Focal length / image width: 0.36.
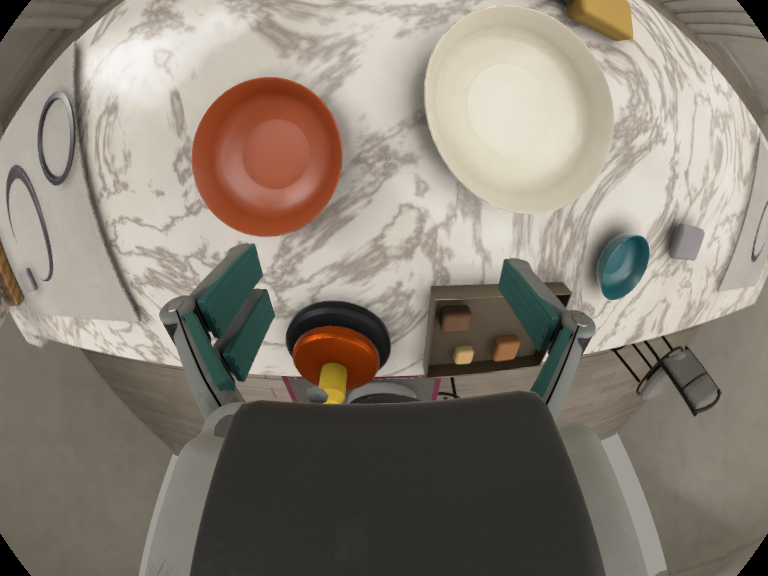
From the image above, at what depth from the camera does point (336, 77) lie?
0.804 ft

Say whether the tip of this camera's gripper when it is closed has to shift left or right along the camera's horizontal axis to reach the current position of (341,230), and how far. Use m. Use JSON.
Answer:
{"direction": "left", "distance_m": 0.055}

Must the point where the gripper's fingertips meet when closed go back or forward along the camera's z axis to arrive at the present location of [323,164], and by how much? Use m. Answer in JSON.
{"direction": "forward", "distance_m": 0.157}

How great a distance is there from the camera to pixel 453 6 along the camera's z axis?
19.1cm

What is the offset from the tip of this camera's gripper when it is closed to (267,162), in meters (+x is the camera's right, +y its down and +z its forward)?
(-0.142, -0.148, 0.158)

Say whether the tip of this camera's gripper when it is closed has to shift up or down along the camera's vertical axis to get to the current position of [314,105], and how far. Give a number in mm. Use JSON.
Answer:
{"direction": "up", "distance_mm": 186}

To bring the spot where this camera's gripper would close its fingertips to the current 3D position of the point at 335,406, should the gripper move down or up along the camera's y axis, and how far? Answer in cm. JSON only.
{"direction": "down", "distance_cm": 1.6}

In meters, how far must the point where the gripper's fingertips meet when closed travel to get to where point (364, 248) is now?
0.242

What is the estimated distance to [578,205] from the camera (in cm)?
33.0

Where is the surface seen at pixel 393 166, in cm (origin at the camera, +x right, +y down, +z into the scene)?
(1.1, -14.6, 30.8)

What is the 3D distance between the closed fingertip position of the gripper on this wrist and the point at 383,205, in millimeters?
226

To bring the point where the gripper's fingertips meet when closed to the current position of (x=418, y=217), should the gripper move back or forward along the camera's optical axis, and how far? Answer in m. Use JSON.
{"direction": "forward", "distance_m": 0.213}

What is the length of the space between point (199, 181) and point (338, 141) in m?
0.173

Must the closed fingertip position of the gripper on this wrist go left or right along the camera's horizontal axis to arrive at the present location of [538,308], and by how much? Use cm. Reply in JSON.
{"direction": "right", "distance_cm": 6.1}

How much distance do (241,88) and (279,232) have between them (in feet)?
0.563

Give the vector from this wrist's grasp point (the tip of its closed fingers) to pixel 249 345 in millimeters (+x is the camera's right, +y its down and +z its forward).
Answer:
(-60, 31, -22)

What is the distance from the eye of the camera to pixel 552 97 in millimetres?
241

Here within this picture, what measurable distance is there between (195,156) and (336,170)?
0.559 feet

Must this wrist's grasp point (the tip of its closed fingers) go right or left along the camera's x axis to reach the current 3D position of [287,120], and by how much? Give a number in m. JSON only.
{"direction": "left", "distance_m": 0.112}

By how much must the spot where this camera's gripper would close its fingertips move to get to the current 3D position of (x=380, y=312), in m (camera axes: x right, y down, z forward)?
(-0.005, 0.044, 0.297)
